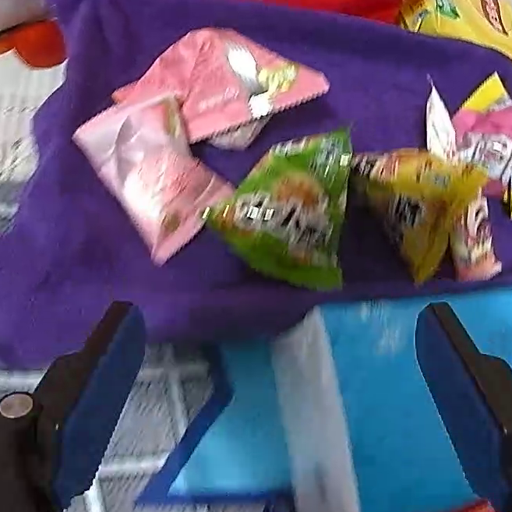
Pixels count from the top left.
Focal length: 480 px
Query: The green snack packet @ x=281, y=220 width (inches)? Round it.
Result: Roughly 2 inches.
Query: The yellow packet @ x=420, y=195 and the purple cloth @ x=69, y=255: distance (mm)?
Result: Straight line: 164 millimetres.
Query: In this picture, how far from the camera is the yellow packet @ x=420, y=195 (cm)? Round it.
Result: About 23 centimetres.
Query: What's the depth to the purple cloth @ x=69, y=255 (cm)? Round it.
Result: Estimated at 17 centimetres.
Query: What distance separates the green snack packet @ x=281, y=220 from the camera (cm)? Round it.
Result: Around 21 centimetres.
